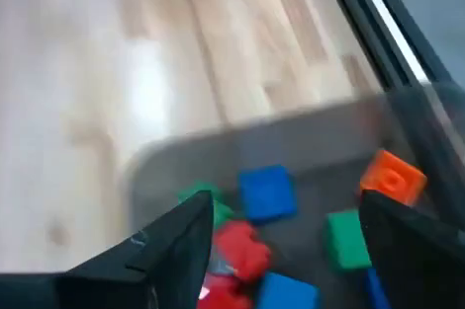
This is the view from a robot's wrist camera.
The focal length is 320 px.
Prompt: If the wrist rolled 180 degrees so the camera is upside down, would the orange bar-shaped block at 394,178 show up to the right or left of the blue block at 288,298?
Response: Left

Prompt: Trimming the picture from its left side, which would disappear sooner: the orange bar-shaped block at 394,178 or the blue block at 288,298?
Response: The blue block

